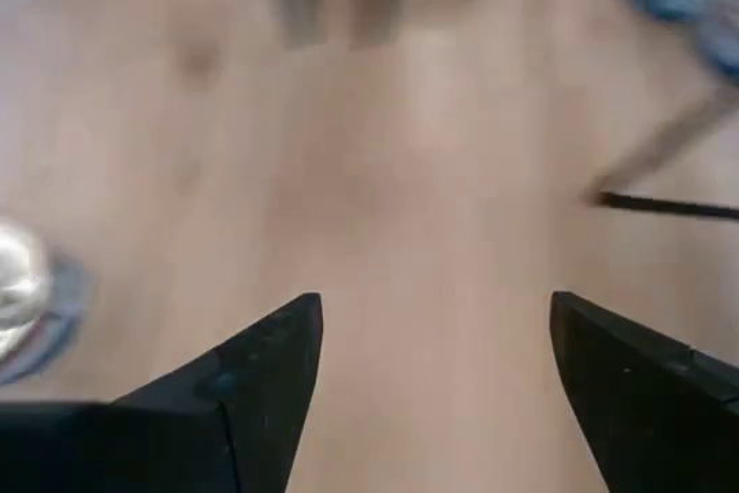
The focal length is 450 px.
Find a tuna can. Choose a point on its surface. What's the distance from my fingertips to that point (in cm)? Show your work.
Where the fingertips would meet: at (430, 323), depth ≈ 10.9 cm
Tuna can: at (17, 281), depth ≈ 21.3 cm
Ahead = object depth - fingertip depth = 21.3 - 10.9 = 10.4 cm
Right of the fingertips ≈ -19.0 cm
Down from the fingertips ≈ -0.2 cm
Straight-line distance = √(ahead² + right² + down²) = √(10.4² + (-19.0)² + (-0.2)²) = 21.7 cm
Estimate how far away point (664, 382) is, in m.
0.067
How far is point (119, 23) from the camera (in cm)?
32.0
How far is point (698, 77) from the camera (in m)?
0.382
